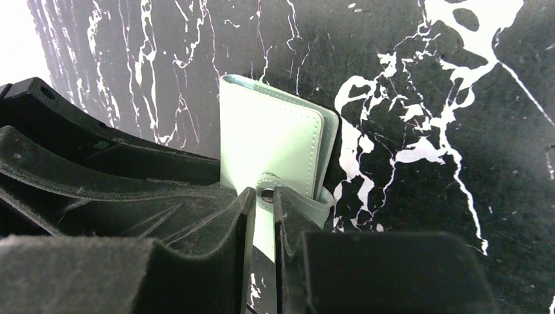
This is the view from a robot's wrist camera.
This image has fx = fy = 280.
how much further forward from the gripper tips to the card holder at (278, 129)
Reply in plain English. 25 mm or so.
